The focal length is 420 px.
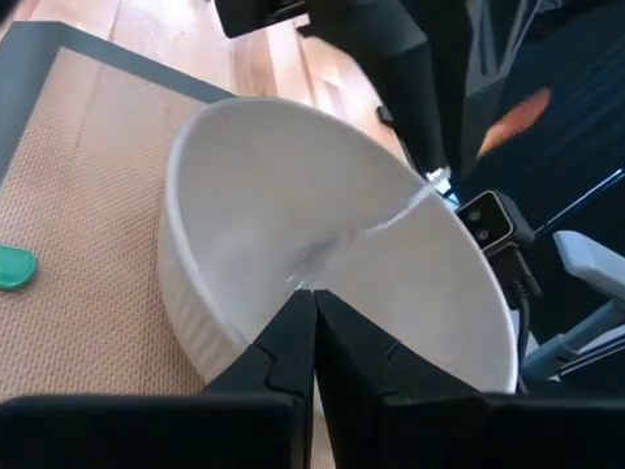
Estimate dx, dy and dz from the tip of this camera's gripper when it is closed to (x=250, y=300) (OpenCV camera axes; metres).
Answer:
(-0.031, 0.012, 0.095)

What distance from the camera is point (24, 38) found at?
0.757ft

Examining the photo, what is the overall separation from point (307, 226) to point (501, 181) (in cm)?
227.1

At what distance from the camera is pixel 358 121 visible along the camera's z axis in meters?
0.415

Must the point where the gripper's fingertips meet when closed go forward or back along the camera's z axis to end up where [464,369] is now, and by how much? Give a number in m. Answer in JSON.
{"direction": "forward", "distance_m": 0.066}

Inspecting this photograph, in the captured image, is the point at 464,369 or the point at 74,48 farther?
the point at 74,48

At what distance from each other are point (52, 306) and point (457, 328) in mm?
168

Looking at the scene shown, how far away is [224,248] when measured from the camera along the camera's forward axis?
0.660 ft

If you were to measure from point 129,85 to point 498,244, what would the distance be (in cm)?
27.7

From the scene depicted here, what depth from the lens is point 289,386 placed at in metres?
0.060

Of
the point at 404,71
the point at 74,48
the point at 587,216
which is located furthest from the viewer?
the point at 587,216

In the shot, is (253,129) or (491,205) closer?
(253,129)

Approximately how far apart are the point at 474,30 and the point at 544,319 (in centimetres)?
215.7

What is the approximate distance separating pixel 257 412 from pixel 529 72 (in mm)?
2579

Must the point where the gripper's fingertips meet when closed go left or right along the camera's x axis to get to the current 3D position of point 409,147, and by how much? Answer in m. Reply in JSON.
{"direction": "right", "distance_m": 0.039}

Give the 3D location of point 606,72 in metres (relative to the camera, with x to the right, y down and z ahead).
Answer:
(1.255, -0.696, 1.916)

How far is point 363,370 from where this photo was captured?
0.066 meters

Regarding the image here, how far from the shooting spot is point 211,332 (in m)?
0.101

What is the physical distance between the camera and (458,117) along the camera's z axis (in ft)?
0.522

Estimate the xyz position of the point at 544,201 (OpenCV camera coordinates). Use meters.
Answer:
(1.074, -0.154, 2.050)

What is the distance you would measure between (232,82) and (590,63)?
218.7 cm

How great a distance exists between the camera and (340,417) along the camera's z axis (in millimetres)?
79

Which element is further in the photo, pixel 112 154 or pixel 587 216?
pixel 587 216

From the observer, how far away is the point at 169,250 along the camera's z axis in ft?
0.361

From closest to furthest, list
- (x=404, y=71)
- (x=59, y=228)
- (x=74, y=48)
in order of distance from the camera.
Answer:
(x=404, y=71), (x=59, y=228), (x=74, y=48)

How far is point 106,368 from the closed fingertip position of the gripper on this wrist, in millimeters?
95

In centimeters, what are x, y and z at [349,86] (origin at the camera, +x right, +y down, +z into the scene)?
(3.9, -15.8, 45.6)
